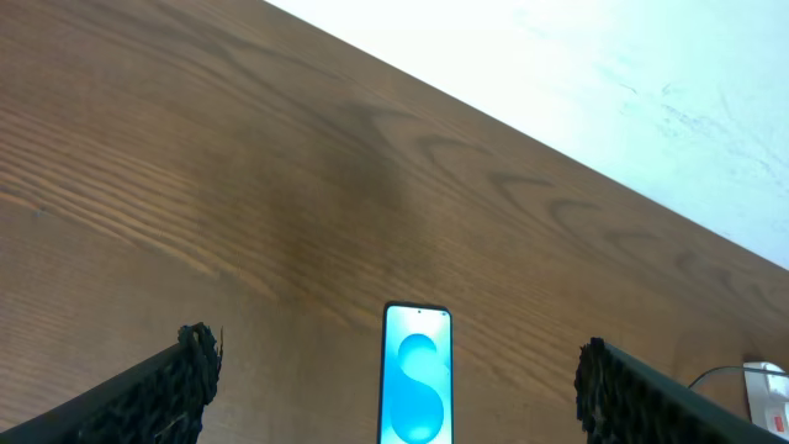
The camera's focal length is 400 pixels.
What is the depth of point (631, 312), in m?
0.540
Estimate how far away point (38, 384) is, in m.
0.303
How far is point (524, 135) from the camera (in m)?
0.596
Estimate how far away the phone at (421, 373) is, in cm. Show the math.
Real span: about 7.4 cm
Opposite edges: (381, 373), (451, 373)
Apparent span = 451 - 381 = 70 px
Distance from the camera = focal length * real span / apparent span = 400 * 7.4 / 70 = 42.3 cm
